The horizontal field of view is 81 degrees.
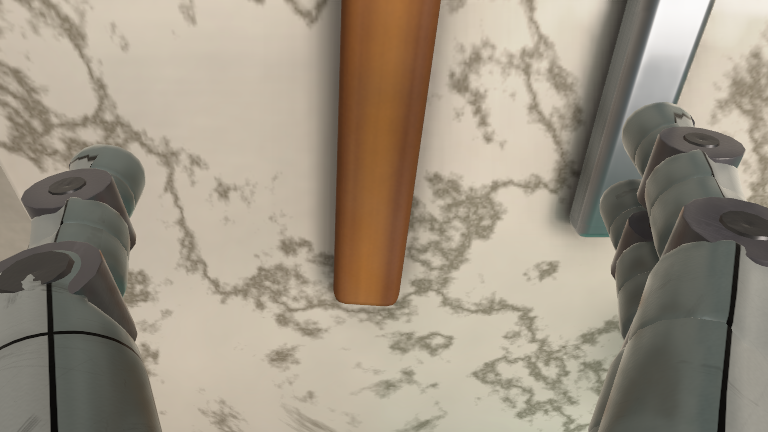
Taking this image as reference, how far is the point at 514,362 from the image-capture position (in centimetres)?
33.4

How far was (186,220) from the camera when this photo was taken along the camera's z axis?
0.861 ft

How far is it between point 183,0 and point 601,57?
0.19 meters

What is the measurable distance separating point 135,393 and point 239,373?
304 mm

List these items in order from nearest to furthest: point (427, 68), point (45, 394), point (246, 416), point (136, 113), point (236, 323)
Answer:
point (45, 394) → point (427, 68) → point (136, 113) → point (236, 323) → point (246, 416)

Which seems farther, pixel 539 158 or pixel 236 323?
pixel 236 323

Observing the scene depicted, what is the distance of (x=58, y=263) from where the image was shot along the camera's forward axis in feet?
0.26

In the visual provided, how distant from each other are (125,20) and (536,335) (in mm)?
305

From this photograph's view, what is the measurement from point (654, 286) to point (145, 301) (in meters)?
0.31

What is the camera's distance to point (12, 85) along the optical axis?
21.8 cm

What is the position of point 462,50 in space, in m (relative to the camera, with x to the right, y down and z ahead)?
(0.036, -0.076, 0.208)

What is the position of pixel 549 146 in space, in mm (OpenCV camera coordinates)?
(86, -36, 235)

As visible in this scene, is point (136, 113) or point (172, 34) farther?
point (136, 113)

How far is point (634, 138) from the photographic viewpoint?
0.11 metres

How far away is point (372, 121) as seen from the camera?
202mm

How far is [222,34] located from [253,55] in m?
0.02

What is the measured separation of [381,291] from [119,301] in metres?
0.18

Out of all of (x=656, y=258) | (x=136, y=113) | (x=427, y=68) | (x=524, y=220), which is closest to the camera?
(x=656, y=258)

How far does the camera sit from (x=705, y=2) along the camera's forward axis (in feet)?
0.58

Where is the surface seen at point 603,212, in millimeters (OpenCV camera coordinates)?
(63, -1, 130)

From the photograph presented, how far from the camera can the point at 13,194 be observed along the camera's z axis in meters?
1.35

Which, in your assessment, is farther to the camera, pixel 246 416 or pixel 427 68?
pixel 246 416

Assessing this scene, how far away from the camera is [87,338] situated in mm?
66
